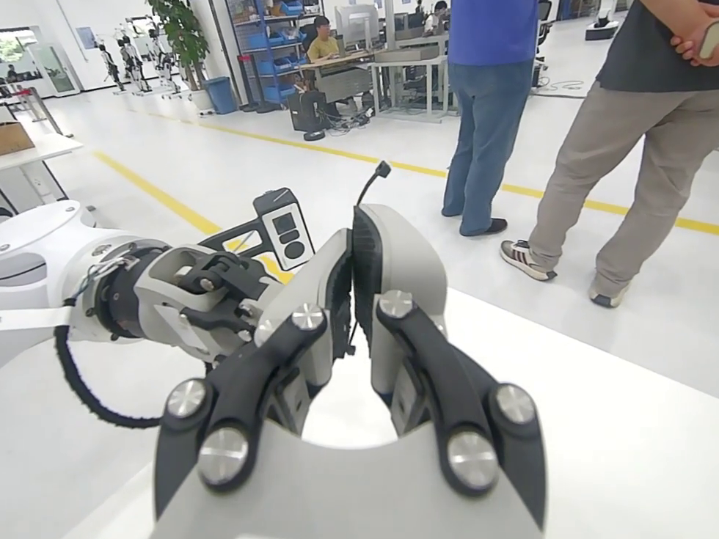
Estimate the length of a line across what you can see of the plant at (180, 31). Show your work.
Real size ≈ 51.6 cm
Opposite edges: (167, 38), (199, 22)
Apparent size = √((199 − 167)² + (38 − 22)²) = 36 px
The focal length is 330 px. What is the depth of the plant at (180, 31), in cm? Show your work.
Depth = focal length × real size / apparent size = 330 × 51.6 / 36 = 473.0 cm
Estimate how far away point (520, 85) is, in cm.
130.5
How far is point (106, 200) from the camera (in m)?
2.853
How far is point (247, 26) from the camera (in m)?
4.604
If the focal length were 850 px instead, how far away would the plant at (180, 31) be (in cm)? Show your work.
Depth = focal length × real size / apparent size = 850 × 51.6 / 36 = 1218.3 cm
